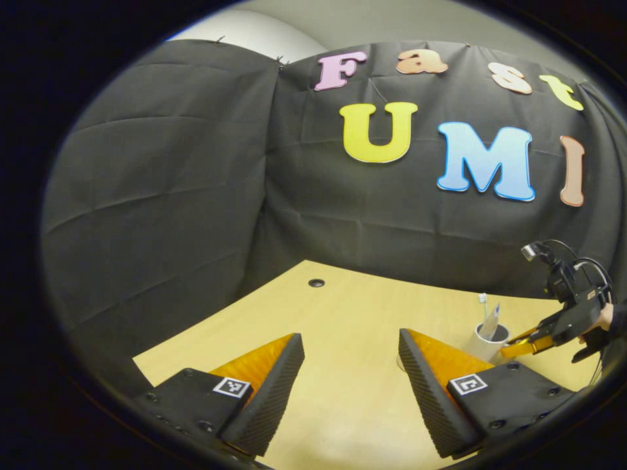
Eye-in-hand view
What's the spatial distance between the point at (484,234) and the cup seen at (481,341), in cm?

54.3 centimeters

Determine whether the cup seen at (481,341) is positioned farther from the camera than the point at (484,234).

no

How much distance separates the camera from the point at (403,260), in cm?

82.4 centimeters

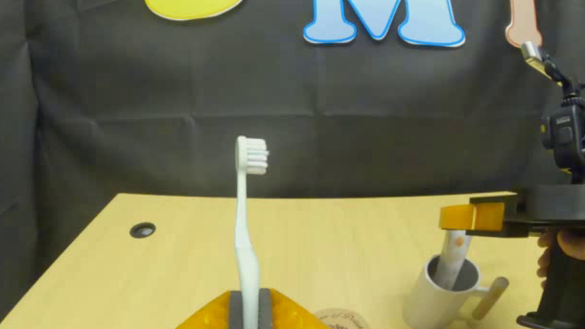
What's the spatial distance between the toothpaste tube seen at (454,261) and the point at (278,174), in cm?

57.9 centimeters

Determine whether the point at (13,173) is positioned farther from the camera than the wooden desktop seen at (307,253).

yes

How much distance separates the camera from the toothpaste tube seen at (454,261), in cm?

32.5 centimeters

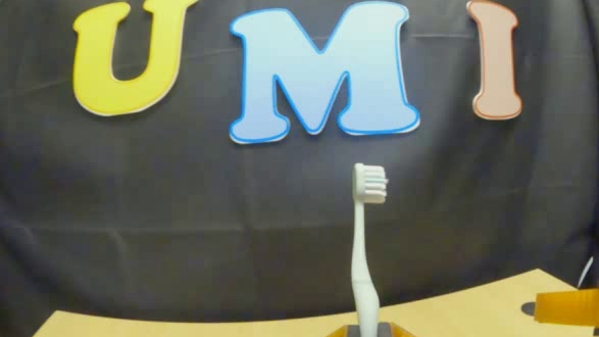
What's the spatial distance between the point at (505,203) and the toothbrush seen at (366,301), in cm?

76.3 centimeters

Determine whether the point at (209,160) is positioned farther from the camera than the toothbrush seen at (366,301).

yes

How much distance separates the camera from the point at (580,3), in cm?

63.2 centimeters

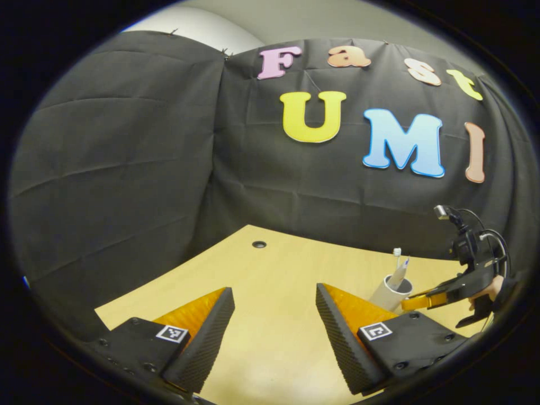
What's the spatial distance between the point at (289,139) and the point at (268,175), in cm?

25.9 centimeters

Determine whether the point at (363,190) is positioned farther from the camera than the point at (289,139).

no

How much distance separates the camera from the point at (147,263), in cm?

75.6 centimeters

